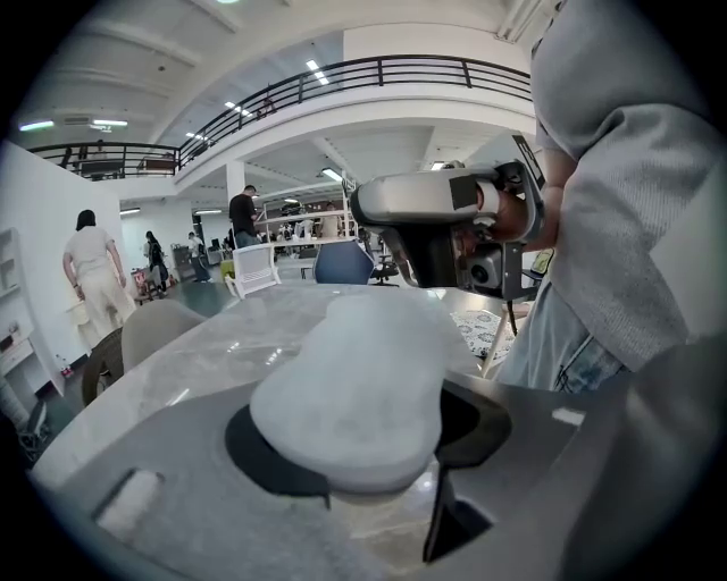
- i need the depth for pixel <332, 278>
A rough figure will do.
- 1.2 m
- At what distance from the camera does pixel <237, 340> appear? A rough figure will do.
- 0.3 m
- Which is at less depth: pixel <235, 267> or pixel <423, 128>?
- pixel <235, 267>
